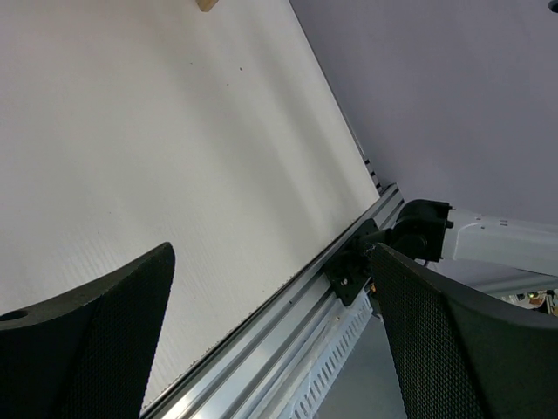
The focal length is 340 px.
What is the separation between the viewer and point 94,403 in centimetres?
8.3

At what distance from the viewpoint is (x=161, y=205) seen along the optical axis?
321mm

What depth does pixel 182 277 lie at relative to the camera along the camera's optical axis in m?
0.314

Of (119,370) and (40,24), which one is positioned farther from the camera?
(40,24)

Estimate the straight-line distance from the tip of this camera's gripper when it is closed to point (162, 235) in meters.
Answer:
0.193

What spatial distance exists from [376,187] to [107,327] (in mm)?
724

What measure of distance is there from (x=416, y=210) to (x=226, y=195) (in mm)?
261

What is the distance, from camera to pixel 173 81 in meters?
0.383

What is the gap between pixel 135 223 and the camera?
0.296 meters

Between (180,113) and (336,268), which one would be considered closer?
(180,113)

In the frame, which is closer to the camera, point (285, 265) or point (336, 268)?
point (285, 265)

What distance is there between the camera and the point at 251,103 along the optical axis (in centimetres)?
48.0

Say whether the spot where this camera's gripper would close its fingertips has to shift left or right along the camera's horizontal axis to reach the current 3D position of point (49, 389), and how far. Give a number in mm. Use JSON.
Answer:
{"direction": "left", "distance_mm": 42}

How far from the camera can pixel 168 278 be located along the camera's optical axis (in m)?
0.139

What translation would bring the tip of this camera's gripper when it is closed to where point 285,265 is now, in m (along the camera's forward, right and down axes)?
(0.276, 0.010, 0.049)

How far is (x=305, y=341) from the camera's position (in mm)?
407

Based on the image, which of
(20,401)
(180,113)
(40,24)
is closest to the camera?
(20,401)

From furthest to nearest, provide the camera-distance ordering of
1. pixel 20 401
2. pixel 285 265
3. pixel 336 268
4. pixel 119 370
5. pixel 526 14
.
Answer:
pixel 526 14 > pixel 336 268 > pixel 285 265 > pixel 119 370 > pixel 20 401

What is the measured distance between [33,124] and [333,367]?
0.406 meters

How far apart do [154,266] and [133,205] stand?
197mm

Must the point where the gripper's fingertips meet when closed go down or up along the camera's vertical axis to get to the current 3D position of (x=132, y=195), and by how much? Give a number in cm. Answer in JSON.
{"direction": "up", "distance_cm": 3.3}

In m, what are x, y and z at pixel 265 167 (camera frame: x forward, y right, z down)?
(0.458, -0.019, -0.059)

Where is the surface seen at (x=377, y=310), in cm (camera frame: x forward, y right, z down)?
(55.4, 15.8, 16.0)

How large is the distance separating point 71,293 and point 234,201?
0.305 meters

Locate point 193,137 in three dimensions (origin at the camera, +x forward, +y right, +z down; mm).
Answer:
(379, -96, -82)

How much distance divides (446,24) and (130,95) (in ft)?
1.980

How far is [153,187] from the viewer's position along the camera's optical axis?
0.321 meters
